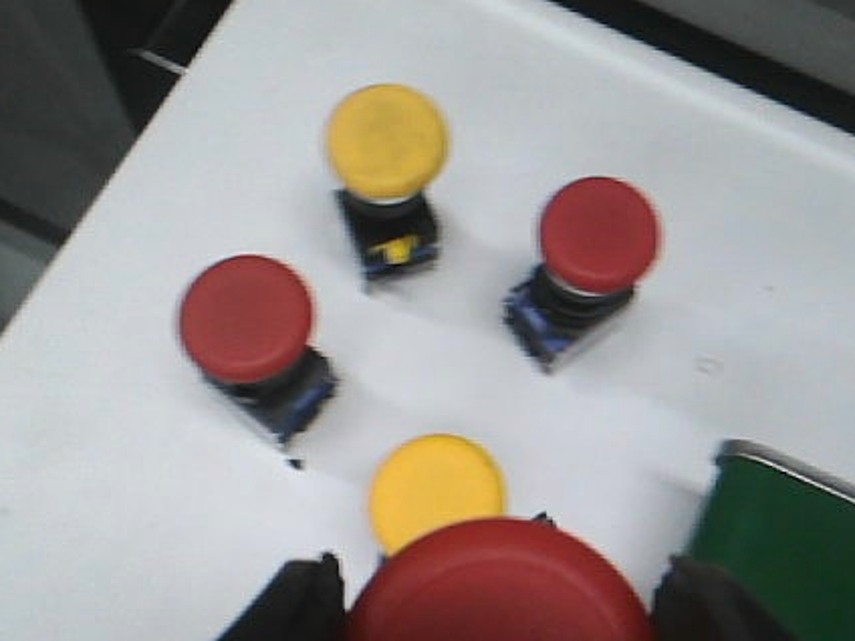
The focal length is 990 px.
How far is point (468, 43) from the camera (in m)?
0.40
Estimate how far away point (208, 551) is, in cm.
33.1
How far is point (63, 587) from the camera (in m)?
0.32
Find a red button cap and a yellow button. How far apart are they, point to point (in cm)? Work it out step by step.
Red button cap: pixel (599, 230), depth: about 29.6 cm
Yellow button: pixel (388, 134), depth: about 29.9 cm
Difference across the image: about 7.0 cm
Depth difference = 29.9 - 29.6 = 0.3 cm
Total distance = sqrt(difference across the image^2 + depth difference^2) = sqrt(7.0^2 + 0.3^2) = 7.0 cm
